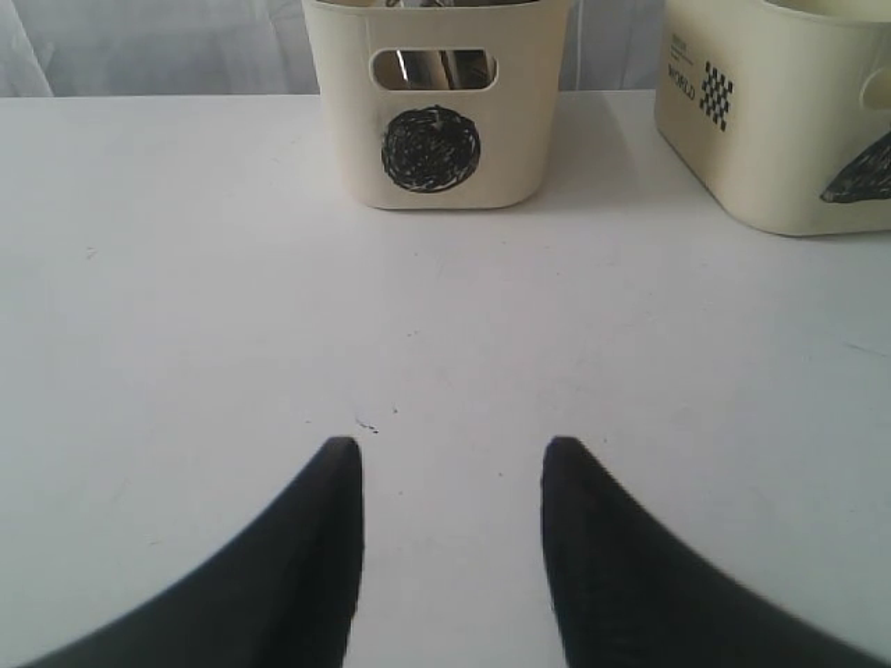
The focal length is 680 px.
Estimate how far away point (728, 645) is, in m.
0.06
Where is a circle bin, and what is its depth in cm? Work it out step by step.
Pixel: (435, 146)
Endpoints: (323, 104), (554, 104)
Size in pixels = 554 - 323 = 231 px
Real size: about 15.5 cm
Depth = focal length * real size / size in pixels = 680 * 15.5 / 231 = 45.6 cm
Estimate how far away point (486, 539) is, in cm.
28.2
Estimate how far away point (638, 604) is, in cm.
7.0
